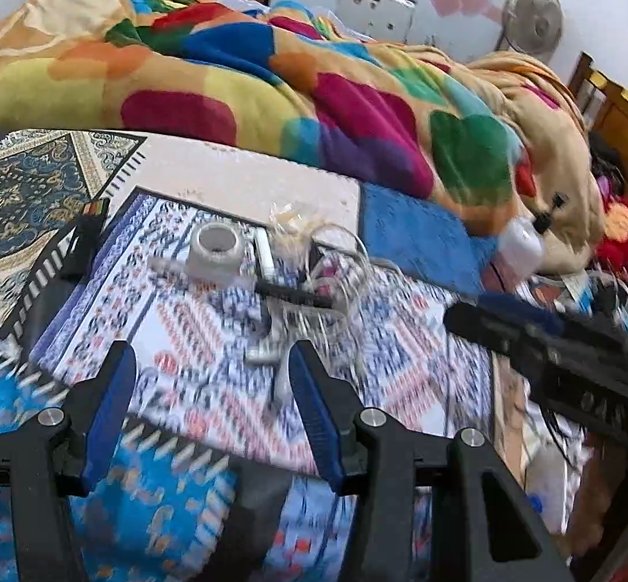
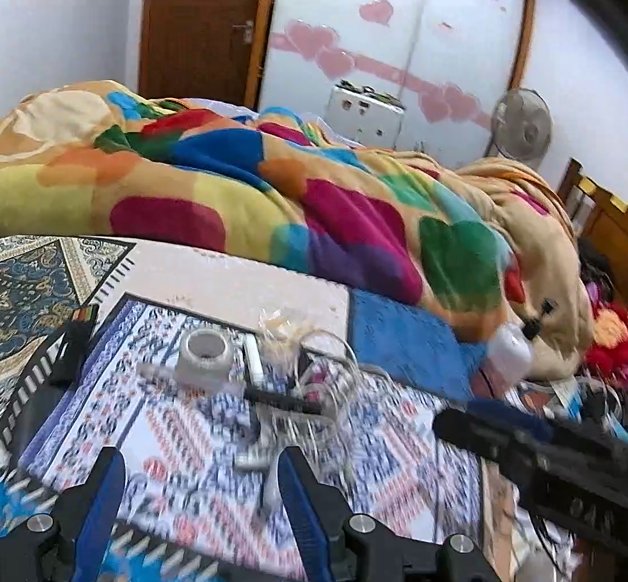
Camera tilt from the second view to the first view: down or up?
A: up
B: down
B
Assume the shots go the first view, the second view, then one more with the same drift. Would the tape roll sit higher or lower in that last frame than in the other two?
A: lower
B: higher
A
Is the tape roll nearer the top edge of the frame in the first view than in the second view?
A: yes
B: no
A
